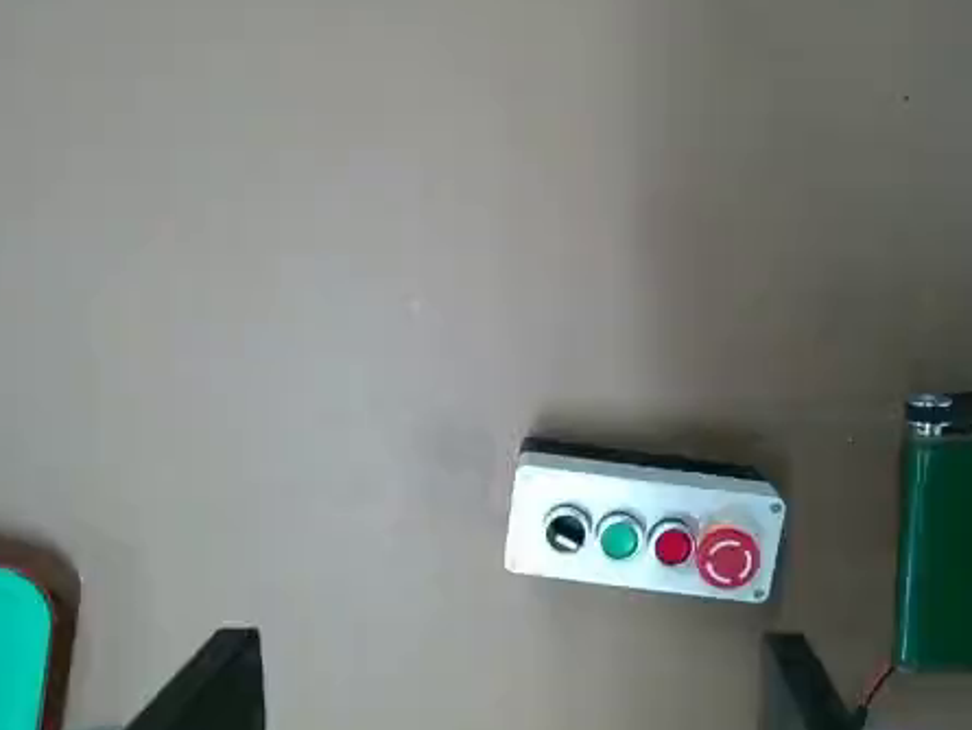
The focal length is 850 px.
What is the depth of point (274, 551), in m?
0.603
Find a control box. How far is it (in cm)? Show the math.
Location: (647, 530)
Opposite edges: (509, 501), (781, 540)
Size in pixels = sqrt((781 - 509)**2 + (540 - 501)**2) = 275 px
Actual size ~ 17.2 cm
Depth = focal length * actual size / size in pixels = 850 * 17.2 / 275 = 53.2 cm
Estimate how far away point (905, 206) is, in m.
0.560
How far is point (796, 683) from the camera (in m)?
0.121
